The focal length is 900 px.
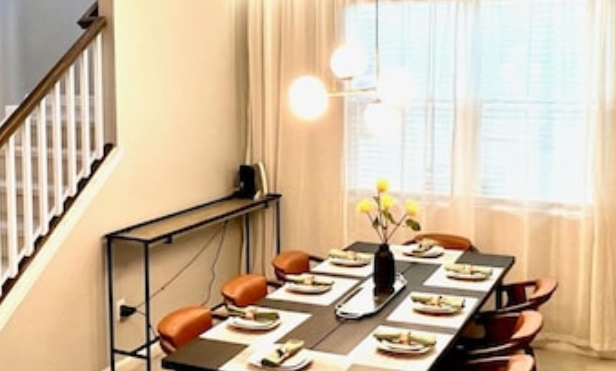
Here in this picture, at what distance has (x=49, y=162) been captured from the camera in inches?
229

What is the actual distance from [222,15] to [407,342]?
11.5 ft

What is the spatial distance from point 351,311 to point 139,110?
7.05ft

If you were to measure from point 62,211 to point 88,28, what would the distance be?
112cm

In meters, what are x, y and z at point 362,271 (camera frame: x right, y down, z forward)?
(0.29, 0.46, 4.82)

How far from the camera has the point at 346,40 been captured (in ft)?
20.8

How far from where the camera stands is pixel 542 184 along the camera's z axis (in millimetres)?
5828

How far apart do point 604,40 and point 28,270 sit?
3600mm

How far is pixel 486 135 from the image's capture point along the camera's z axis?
19.5 ft

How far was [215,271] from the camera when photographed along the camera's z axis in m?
6.47

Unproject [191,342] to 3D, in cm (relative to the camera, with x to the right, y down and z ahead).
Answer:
(-47, 64, 365)

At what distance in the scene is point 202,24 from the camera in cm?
614

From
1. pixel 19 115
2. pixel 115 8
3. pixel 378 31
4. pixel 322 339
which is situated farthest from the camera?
pixel 378 31

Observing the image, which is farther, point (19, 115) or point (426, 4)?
point (426, 4)

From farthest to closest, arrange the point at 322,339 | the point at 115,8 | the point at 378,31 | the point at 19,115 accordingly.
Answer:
the point at 378,31 → the point at 115,8 → the point at 19,115 → the point at 322,339

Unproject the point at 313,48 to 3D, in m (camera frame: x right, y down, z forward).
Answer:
(0.04, -0.97, 6.44)

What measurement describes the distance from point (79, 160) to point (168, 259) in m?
0.87

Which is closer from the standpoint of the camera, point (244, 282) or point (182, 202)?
point (244, 282)

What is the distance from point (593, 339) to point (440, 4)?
2.34m

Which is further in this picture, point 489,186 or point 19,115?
point 489,186

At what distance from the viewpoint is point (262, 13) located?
21.4 ft

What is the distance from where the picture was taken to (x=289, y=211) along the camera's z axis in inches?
263

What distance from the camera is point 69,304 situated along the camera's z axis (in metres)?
4.92
